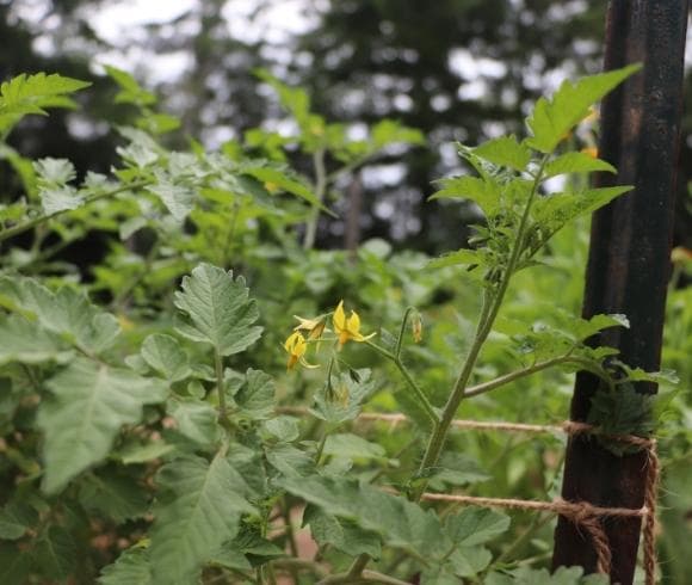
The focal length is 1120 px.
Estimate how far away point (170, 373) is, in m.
0.611
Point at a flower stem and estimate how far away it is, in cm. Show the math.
Location: (477, 342)
Edge pixels: (415, 499), (547, 155)
Span in the image = sqrt((547 - 415)^2 + (499 - 155)^2) = 368 px
Physical span ≈ 21.8 cm
Depth = focal length * physical span / span in the image = 1120 * 21.8 / 368 = 66.3 cm
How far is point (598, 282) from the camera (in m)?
0.740
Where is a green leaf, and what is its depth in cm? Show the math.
Location: (372, 511)
Edge pixels: (277, 481), (446, 542)
Span in the image = sqrt((446 - 277)^2 + (542 - 481)^2) = 180 px
Physical span ≈ 9.3 cm
Depth = focal length * physical span / span in the image = 1120 * 9.3 / 180 = 57.9 cm
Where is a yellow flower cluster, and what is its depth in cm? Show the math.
Location: (316, 333)
Edge pixels: (284, 349), (359, 319)
Span in the image = sqrt((359 - 284)^2 + (349 - 319)^2) = 81 px
Physical span ≈ 4.8 cm
Depth = focal length * physical span / span in the image = 1120 * 4.8 / 81 = 66.4 cm
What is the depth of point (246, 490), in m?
0.578
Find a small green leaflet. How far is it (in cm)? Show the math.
Location: (88, 416)
Edge pixels: (43, 488), (129, 370)
Span in the image = sqrt((129 - 43)^2 + (488 - 370)^2) = 146 px
Physical span ≈ 6.8 cm
Depth = focal length * physical span / span in the image = 1120 * 6.8 / 146 = 52.2 cm
